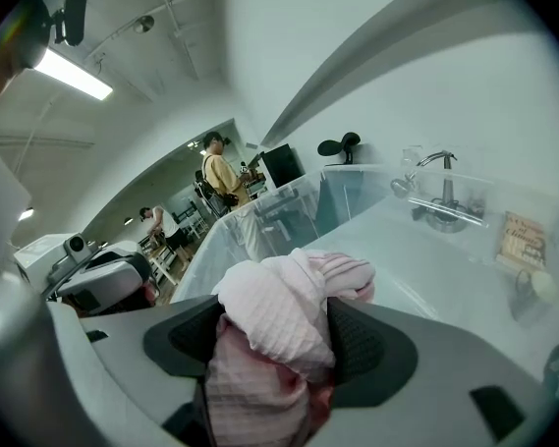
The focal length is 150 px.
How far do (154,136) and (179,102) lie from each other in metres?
0.760

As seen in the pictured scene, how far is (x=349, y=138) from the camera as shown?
708 millimetres

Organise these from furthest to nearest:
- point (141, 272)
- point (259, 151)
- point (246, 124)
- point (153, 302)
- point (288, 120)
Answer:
point (259, 151), point (246, 124), point (288, 120), point (153, 302), point (141, 272)

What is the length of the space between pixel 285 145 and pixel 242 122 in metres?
1.364

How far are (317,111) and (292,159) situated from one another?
755 mm

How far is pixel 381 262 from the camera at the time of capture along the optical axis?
0.410 meters

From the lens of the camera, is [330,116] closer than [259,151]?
Yes

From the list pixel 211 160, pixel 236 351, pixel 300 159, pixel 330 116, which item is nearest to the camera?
pixel 236 351

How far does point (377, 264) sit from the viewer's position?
410 mm

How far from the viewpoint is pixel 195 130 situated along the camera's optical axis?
2.189 m

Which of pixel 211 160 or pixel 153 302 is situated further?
pixel 211 160

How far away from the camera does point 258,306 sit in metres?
0.068

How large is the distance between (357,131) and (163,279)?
4951 mm

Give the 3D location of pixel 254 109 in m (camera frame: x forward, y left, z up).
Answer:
(1.712, 0.321, 1.538)

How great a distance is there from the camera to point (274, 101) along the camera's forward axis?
1.143m

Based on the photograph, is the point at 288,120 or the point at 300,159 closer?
the point at 288,120

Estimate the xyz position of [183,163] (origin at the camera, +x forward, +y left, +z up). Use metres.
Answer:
(3.780, 2.841, 1.798)

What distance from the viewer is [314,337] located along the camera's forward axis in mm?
63

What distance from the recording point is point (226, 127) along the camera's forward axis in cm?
287.6

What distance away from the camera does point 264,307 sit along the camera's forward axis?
0.068 metres

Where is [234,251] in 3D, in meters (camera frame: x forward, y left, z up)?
(0.483, 0.152, -0.093)

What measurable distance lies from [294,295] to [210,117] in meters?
3.118

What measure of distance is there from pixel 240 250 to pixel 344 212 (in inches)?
16.08
